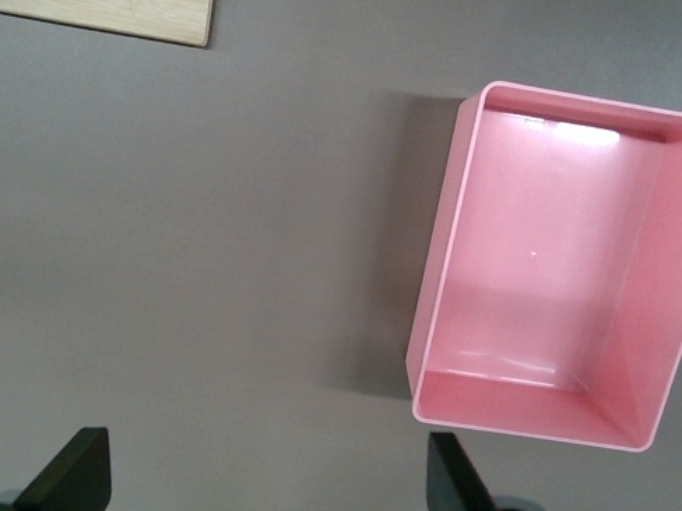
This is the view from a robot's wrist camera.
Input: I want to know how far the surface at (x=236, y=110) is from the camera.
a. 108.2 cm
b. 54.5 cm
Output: b. 54.5 cm
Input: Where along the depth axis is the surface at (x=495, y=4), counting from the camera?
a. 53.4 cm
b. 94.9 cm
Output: a. 53.4 cm
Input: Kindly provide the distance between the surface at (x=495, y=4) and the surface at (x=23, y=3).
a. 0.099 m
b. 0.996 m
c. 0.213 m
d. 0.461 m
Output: d. 0.461 m
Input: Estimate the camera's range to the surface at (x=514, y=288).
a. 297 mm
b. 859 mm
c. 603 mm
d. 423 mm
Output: c. 603 mm
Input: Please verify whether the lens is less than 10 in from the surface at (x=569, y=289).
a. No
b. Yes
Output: a. No
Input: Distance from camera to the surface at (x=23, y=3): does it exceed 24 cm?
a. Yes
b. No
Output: a. Yes
